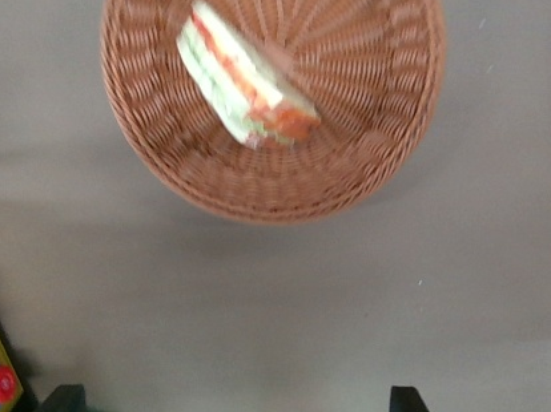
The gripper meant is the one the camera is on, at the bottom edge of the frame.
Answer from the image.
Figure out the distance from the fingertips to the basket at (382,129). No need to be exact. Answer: 15 inches
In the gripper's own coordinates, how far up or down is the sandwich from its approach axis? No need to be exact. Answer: 5 inches up
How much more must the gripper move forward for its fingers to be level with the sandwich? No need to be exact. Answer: 10 inches
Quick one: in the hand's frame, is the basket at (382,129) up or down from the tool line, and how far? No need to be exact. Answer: 4 inches up
